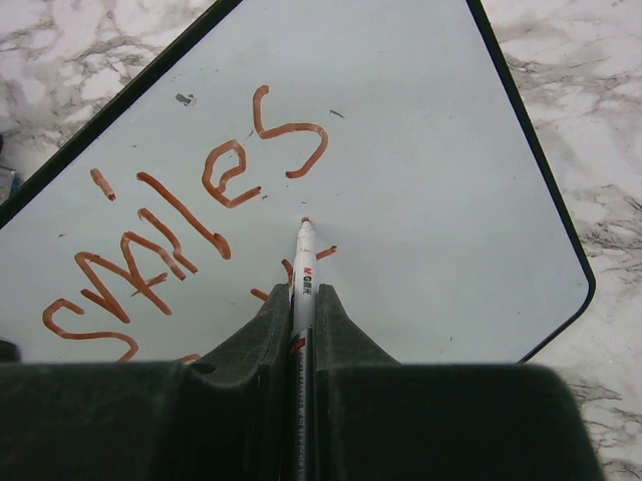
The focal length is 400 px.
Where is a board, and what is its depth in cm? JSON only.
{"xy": [368, 117], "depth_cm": 17.3}
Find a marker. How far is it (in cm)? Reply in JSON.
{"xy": [304, 276], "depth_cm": 14.7}
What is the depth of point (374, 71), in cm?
16.7
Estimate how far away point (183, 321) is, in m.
0.191
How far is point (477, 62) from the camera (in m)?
0.180
